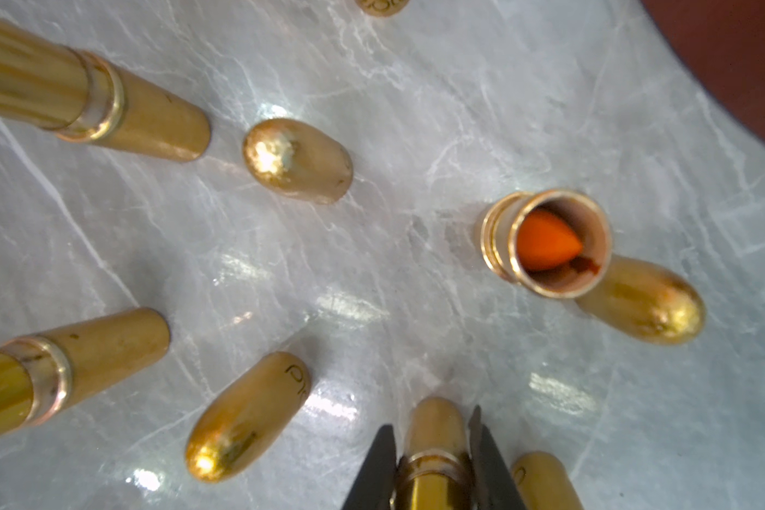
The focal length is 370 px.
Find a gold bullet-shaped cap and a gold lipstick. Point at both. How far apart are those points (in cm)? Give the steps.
Gold bullet-shaped cap: at (250, 412), depth ~ 9.0 cm
Gold lipstick: at (65, 100), depth ~ 7.4 cm
Gap across the image ~ 7.2 cm
Depth gap = 9.0 - 7.4 = 1.6 cm
Total distance = sqrt(gap across the image**2 + depth gap**2) = sqrt(7.2**2 + 1.6**2) = 7.4 cm
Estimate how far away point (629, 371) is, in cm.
11.6
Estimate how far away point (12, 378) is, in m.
0.08
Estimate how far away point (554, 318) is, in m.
0.12
